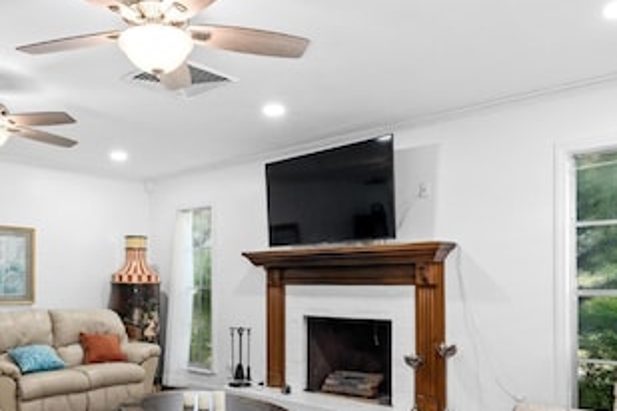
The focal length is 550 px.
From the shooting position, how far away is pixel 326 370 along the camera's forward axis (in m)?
5.27

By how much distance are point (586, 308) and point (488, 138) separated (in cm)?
141

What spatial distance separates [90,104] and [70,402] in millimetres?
2601

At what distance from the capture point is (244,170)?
19.8 ft

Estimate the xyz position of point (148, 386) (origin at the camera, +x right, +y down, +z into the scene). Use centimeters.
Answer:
(-165, 187, 538)

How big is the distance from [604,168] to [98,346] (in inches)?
182

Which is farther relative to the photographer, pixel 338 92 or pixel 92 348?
pixel 92 348

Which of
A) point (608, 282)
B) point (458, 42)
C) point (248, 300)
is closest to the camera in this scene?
point (458, 42)

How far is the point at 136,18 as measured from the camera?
2259mm

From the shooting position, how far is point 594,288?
13.1 feet

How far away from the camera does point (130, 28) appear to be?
2230mm

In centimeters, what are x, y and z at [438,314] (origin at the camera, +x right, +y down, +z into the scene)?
(100, 88, 441)

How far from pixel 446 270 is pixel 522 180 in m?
0.87

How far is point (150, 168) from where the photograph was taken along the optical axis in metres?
6.39

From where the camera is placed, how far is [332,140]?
5.31 metres

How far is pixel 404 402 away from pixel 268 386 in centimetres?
145

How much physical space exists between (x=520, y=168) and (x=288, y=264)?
216cm

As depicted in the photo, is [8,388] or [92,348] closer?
[8,388]

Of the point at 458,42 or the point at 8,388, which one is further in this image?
the point at 8,388

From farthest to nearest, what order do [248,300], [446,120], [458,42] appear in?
[248,300] > [446,120] > [458,42]

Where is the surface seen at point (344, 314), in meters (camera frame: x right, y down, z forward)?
(0.31, 1.00, 4.96)

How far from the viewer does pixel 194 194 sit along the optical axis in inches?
256

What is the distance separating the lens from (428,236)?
4.63 meters
